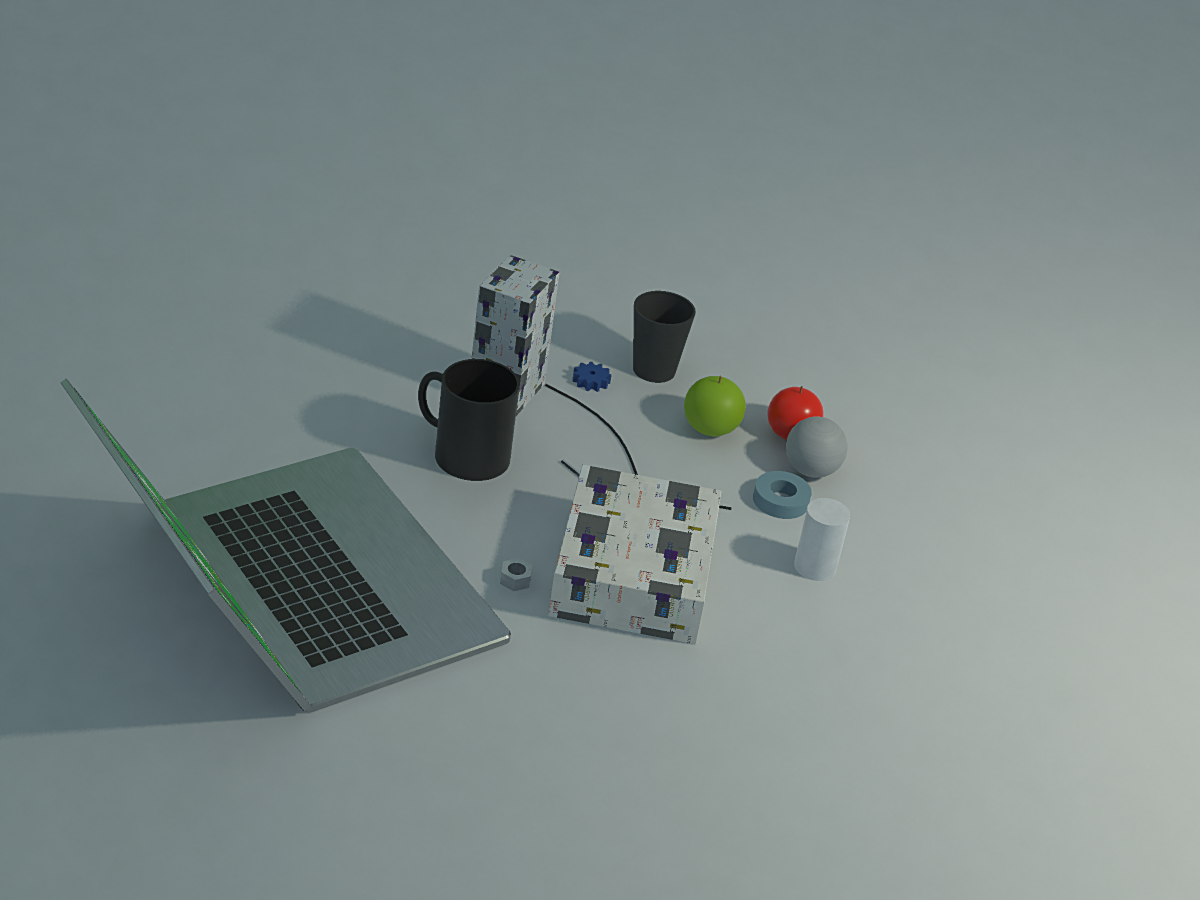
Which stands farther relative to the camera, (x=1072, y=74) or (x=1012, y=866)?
(x=1072, y=74)

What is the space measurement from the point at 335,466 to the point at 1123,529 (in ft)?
3.10

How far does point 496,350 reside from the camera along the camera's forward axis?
92.92 inches

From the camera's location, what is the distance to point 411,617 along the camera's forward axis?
6.813ft

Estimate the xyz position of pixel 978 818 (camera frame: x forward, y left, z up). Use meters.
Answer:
(1.963, -0.377, -0.367)

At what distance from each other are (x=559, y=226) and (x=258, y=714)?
1042 millimetres

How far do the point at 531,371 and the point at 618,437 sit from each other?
13.3 cm

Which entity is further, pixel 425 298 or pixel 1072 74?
pixel 1072 74

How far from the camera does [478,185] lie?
2.84 metres

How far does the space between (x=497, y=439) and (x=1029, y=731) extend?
675 mm

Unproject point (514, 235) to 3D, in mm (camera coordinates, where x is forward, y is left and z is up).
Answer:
(2740, 119, 298)

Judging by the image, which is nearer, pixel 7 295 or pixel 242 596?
pixel 242 596

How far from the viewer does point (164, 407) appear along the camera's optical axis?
233.1cm

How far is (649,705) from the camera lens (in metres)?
2.03

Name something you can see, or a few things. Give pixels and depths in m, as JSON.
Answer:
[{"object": "box", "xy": [636, 554], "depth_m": 2.126}]

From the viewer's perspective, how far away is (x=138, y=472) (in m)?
2.02

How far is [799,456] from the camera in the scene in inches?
92.18

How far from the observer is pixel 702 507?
2206 mm
